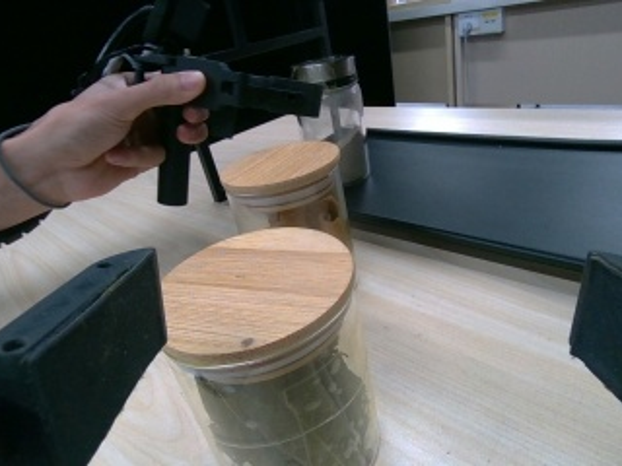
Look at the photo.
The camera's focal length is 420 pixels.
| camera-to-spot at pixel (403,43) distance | 224.2 cm |
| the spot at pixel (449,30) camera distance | 199.6 cm |
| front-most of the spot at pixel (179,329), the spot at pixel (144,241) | the spot at pixel (179,329) |
